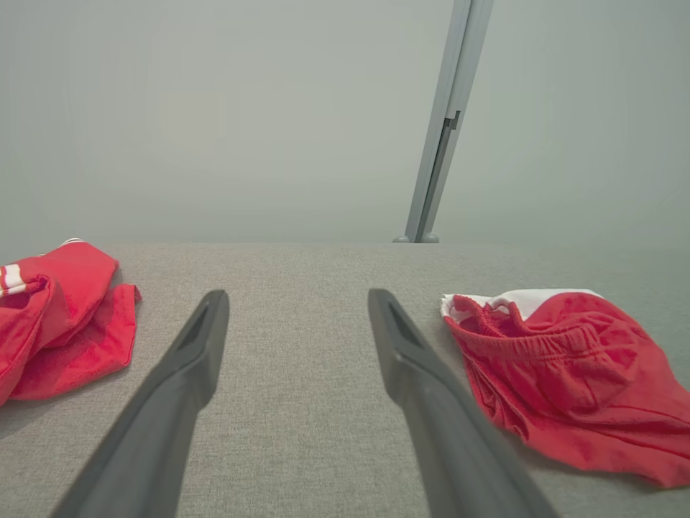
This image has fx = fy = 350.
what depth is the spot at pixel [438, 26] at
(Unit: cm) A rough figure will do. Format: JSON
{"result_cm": 64}
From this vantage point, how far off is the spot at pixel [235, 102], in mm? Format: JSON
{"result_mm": 628}
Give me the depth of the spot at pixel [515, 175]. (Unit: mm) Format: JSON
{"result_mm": 810}
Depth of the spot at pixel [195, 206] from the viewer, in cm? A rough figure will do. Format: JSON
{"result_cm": 70}
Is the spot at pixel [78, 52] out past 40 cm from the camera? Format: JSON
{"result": true}
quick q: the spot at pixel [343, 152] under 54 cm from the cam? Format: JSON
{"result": false}
